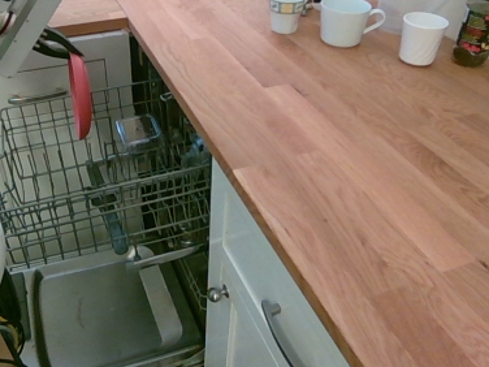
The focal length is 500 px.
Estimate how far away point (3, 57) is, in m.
0.95
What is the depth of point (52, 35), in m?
0.97
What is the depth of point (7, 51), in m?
0.94
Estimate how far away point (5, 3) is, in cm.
87.2
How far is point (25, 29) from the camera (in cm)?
93.1
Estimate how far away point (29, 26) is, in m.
0.93
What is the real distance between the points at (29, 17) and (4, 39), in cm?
6.3
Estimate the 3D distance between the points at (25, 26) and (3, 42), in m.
0.05
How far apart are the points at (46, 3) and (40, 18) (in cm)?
3.2
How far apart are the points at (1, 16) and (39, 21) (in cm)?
7.5
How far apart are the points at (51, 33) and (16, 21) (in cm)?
7.0
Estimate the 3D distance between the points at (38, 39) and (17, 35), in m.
0.04
